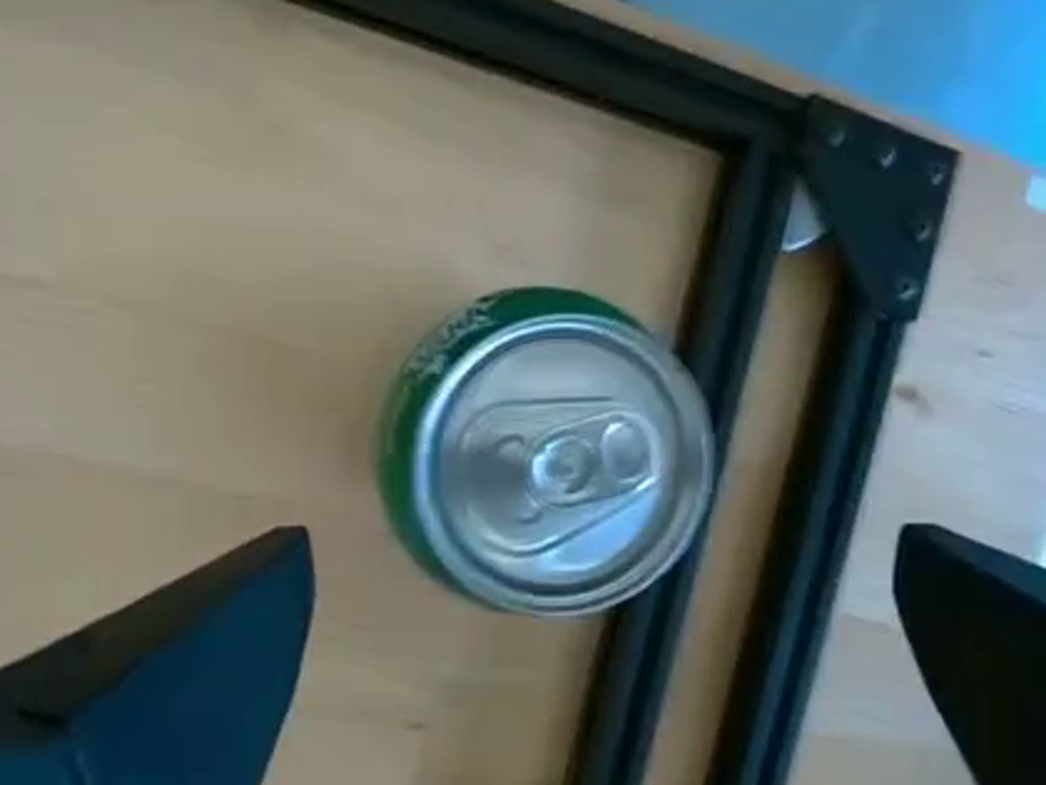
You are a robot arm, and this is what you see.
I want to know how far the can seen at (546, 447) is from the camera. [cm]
14.5

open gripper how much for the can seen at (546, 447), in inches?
2.5

